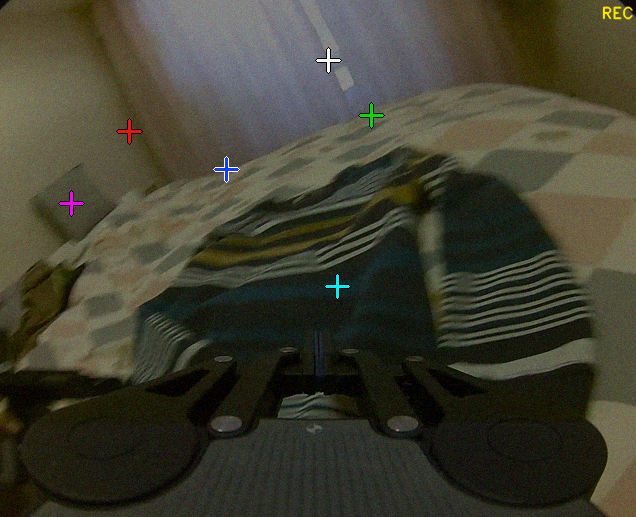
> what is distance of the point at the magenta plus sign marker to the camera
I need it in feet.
3.8 ft
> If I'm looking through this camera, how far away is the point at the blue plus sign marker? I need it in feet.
7.0 ft
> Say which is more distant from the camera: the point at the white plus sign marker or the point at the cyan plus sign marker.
The point at the white plus sign marker
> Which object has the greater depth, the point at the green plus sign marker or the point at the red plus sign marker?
The point at the red plus sign marker
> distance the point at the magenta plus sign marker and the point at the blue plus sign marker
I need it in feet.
4.0 ft
